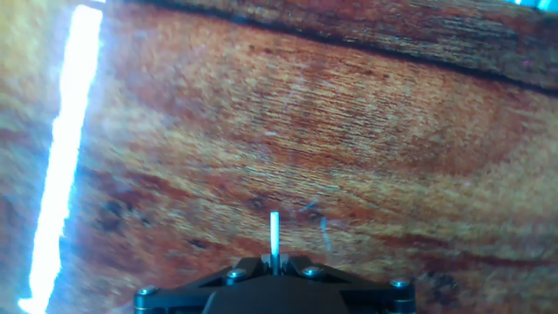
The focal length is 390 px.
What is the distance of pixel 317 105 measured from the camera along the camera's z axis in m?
0.36

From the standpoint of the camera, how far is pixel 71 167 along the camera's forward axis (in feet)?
1.30

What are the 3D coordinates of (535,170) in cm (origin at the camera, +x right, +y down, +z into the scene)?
(22.6, 1.5, 35.2)

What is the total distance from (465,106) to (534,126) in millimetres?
61

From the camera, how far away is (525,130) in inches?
13.62

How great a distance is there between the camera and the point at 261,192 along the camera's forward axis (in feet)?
1.25

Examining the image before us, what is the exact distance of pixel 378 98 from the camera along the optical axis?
1.158ft

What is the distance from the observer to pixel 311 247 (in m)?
0.39

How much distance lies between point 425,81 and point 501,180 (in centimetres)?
11.5

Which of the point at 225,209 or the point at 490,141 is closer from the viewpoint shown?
the point at 490,141

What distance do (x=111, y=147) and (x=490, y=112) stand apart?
0.35 meters

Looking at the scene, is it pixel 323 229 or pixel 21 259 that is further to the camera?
pixel 21 259

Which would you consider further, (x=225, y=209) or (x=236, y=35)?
(x=225, y=209)

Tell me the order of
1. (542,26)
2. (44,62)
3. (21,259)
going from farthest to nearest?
(21,259), (44,62), (542,26)

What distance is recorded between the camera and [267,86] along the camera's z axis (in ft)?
1.18

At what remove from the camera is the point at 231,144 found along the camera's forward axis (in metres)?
0.38

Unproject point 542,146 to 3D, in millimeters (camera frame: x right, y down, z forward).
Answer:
(229, -6, 347)

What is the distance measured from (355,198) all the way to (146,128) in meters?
0.21

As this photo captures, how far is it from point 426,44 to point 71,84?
0.33 meters

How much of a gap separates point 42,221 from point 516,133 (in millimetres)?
468

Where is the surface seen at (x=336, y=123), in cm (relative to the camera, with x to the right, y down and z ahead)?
(5.0, -2.8, 36.2)

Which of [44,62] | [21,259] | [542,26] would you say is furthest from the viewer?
[21,259]

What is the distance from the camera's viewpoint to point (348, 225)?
381 millimetres
